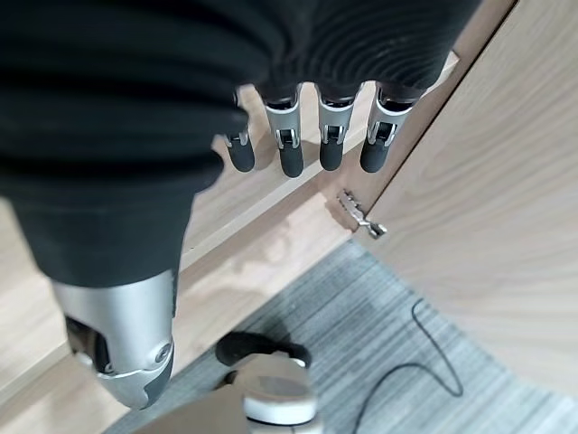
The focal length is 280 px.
In this photo, of point 476,213 and point 319,57, the more distant one is point 476,213.
Of point 153,392 and point 366,392, nearest the camera position is point 153,392.
In this photo, of point 473,143 and point 54,330, the one closer to the camera is point 54,330.
distance from point 476,213 to point 366,392 is roughly 42.7 cm
